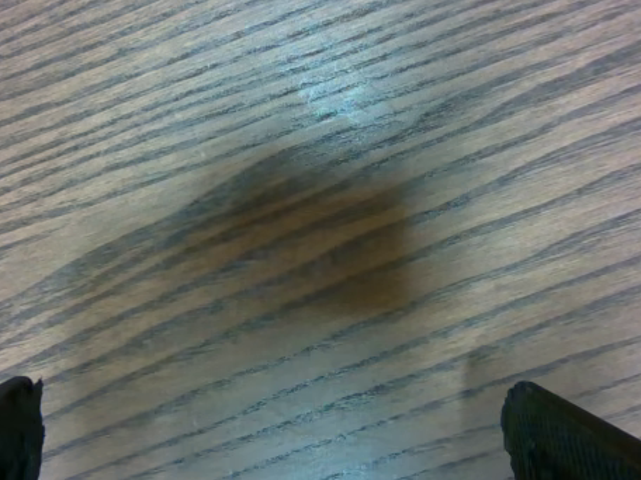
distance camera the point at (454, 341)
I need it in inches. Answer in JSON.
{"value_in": 4.8}
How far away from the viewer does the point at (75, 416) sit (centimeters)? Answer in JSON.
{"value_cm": 12.2}
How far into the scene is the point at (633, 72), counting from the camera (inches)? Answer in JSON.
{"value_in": 4.5}
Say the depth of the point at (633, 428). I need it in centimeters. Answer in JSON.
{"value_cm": 12.5}
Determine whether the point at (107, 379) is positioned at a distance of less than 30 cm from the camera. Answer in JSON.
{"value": true}
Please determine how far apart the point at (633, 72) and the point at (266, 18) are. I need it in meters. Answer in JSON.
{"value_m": 0.089}
